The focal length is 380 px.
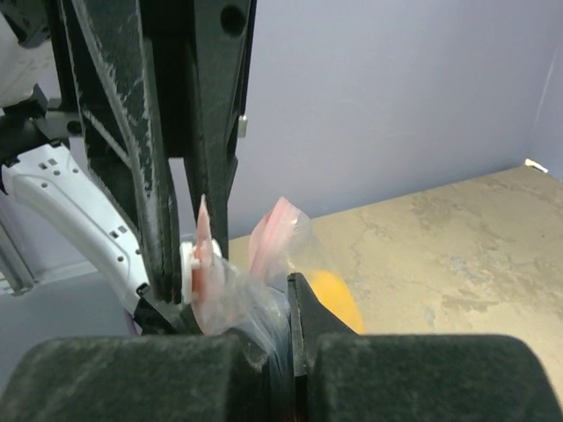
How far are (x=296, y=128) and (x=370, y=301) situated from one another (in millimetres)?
318

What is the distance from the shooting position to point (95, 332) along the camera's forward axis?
53.0 centimetres

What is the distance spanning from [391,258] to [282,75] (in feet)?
1.120

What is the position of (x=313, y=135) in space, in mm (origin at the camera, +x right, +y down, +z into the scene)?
(58, -133, 680)

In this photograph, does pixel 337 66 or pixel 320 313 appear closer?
pixel 320 313

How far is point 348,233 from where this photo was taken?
673 mm

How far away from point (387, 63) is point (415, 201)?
0.262 meters

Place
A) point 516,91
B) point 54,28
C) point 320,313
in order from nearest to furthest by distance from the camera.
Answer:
point 320,313, point 54,28, point 516,91

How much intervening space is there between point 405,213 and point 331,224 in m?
0.141

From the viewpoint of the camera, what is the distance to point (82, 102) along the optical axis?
5.49 inches

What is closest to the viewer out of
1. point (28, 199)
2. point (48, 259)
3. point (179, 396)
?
point (179, 396)

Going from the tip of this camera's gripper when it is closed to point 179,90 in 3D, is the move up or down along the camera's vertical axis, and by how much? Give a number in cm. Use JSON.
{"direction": "up", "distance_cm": 6.7}

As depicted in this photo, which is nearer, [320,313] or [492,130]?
[320,313]

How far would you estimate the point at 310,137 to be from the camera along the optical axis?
68.0cm

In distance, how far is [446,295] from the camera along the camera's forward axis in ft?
1.718

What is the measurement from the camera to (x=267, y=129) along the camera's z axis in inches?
25.69

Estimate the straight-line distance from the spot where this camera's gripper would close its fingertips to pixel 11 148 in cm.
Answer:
37.6

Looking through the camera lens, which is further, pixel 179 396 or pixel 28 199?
pixel 28 199

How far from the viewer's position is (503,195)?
2.365 ft

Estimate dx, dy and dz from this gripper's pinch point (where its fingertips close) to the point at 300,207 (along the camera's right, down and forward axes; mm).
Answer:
(34, -35, 592)

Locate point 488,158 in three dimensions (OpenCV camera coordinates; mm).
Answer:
(453, -114, 818)

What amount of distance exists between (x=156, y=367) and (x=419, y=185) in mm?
826

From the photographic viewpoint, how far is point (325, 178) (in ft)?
2.385

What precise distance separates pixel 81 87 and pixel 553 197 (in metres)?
0.811

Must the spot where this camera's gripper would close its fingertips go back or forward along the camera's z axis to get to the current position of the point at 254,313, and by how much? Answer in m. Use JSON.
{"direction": "back", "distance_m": 0.051}

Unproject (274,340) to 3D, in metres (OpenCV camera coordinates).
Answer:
(-0.002, 0.028, 0.081)

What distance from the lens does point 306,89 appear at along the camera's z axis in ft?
2.092
